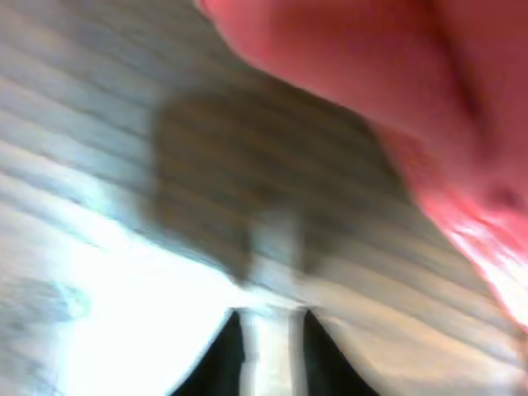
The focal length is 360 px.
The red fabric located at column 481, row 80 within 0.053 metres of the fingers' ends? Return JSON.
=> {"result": false}
